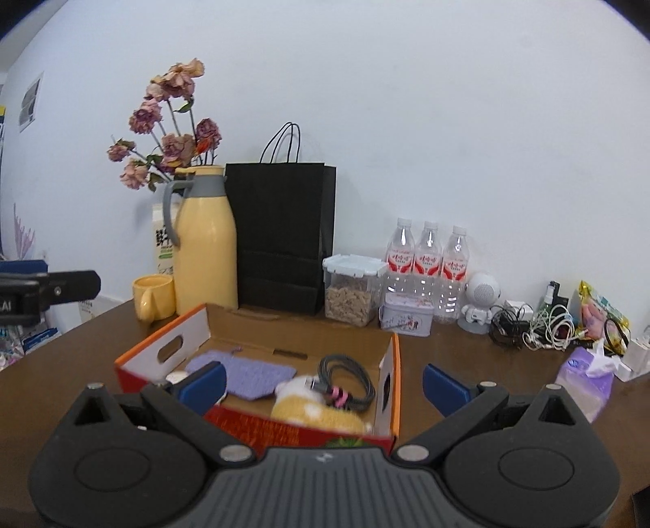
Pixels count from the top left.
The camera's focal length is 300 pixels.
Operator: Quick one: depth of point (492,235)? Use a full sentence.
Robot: The z-distance from the camera to point (492,235) is 618 millimetres.
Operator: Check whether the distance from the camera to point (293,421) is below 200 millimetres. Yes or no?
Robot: no
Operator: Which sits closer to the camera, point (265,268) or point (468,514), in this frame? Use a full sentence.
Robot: In the depth comparison of point (265,268) and point (468,514), the closer one is point (468,514).
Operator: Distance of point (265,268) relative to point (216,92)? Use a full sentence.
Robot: The estimated distance from point (265,268) to point (216,92) is 537 millimetres.
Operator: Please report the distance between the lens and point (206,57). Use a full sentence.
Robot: The distance from the camera to point (206,57) comes out to 638 millimetres.
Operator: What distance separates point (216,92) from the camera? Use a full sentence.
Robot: Point (216,92) appears at a camera distance of 670 millimetres.
